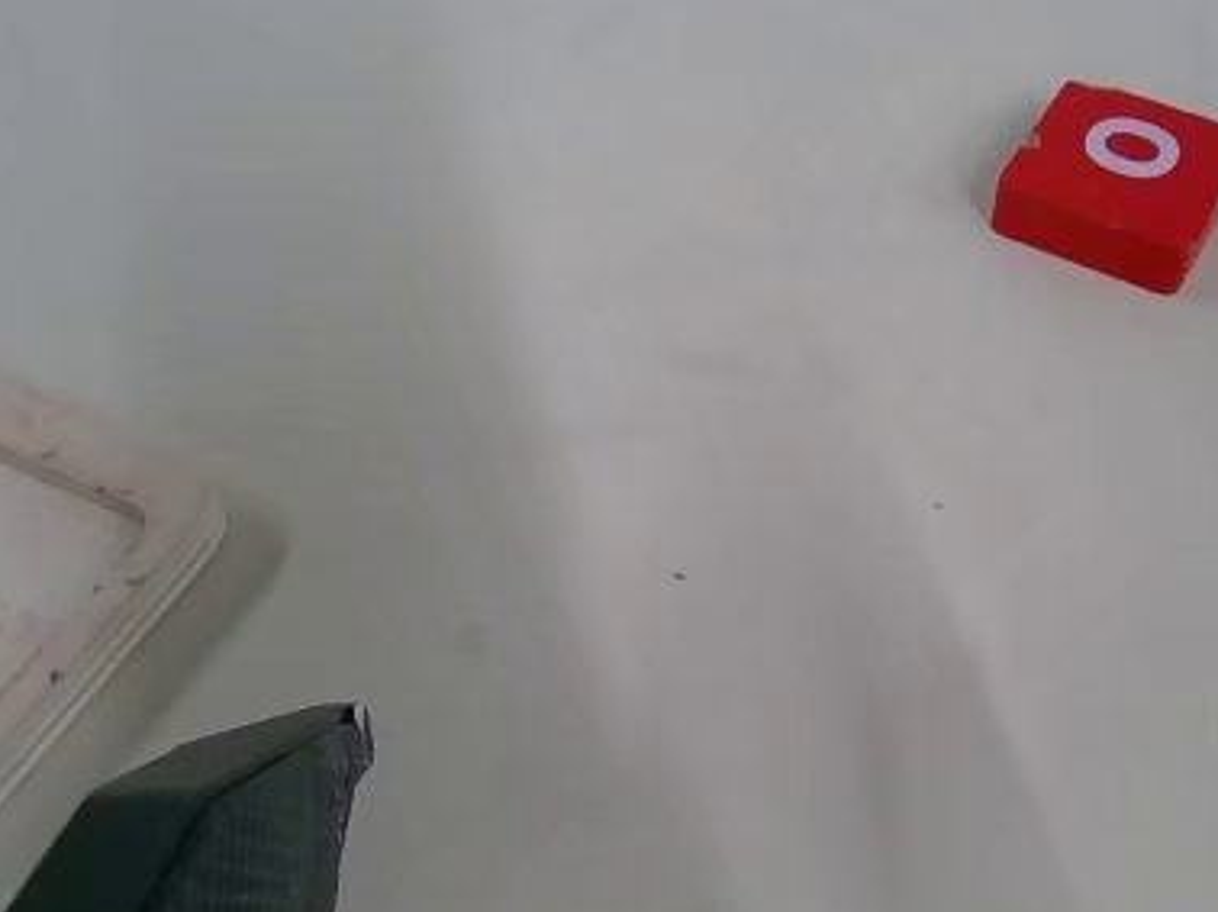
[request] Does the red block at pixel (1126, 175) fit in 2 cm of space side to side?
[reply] no
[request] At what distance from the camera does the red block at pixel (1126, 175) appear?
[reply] around 19 cm
